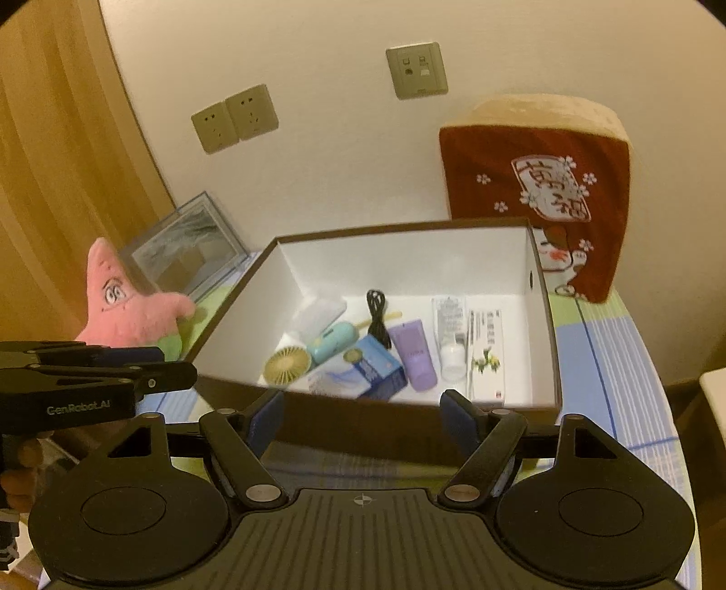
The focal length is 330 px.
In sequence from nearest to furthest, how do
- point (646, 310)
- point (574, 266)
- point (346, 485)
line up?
point (346, 485) < point (574, 266) < point (646, 310)

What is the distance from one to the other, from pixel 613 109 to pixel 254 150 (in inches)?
26.04

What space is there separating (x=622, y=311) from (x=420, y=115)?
42.6cm

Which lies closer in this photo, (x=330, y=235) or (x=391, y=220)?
(x=330, y=235)

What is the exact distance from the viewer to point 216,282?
0.640 metres

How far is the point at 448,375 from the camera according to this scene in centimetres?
35.2

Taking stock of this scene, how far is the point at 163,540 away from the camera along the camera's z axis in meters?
0.039

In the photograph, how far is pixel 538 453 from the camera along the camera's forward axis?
0.258ft

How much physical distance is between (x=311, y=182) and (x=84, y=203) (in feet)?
1.412

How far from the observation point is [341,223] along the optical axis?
645mm

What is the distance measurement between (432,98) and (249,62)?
1.054 feet

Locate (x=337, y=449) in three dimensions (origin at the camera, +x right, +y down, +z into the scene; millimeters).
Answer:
(-25, 136, 322)

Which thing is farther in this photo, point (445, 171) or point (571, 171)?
point (445, 171)

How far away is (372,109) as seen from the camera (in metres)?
0.488

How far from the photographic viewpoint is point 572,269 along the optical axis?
36.3cm

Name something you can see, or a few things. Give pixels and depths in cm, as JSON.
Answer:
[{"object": "long white carton", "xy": [485, 358], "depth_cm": 33.6}, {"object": "pink star plush", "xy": [122, 304], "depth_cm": 42.2}, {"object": "purple tube", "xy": [413, 358], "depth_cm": 36.6}, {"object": "blue carton", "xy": [363, 371], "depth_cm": 35.0}, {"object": "white tube", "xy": [448, 336], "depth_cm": 38.3}, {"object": "mint hand fan", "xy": [313, 351], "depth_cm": 40.7}]

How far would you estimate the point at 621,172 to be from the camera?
24.8 centimetres

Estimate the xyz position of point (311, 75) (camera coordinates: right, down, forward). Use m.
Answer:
(-0.084, -0.396, 0.457)
